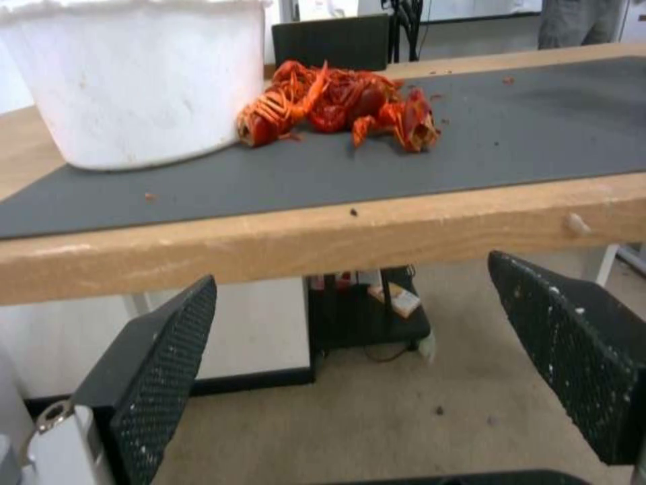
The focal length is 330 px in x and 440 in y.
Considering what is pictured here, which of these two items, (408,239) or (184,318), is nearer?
(184,318)

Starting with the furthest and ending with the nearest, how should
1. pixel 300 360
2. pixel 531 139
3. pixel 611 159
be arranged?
pixel 300 360, pixel 531 139, pixel 611 159

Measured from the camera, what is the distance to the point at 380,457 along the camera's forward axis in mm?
909

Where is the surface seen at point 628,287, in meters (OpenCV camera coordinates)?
(1.254, 0.135, 1.332)

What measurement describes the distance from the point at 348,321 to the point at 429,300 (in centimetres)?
40.1

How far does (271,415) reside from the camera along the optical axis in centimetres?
103.2

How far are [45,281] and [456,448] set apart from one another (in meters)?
0.991

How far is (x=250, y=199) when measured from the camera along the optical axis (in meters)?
0.206

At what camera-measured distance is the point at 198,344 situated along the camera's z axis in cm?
10.2

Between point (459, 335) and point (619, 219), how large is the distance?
113.7cm

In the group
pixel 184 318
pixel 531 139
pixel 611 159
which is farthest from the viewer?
pixel 531 139

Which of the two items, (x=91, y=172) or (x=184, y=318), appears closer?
(x=184, y=318)

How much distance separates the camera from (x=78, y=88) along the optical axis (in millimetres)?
238

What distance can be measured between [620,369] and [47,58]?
12.97 inches

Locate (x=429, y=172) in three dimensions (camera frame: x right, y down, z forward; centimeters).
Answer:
(7.1, -3.6, 21.8)

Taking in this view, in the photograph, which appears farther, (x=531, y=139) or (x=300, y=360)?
(x=300, y=360)

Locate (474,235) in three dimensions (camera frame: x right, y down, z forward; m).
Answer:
(0.083, -0.004, 0.178)

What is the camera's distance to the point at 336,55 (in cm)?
65.7

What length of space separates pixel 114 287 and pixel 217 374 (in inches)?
39.05

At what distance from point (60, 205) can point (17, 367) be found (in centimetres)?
124.4

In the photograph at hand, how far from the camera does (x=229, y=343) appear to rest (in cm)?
104.9

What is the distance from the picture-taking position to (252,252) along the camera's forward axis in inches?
7.01

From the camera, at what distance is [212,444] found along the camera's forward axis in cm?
97.5
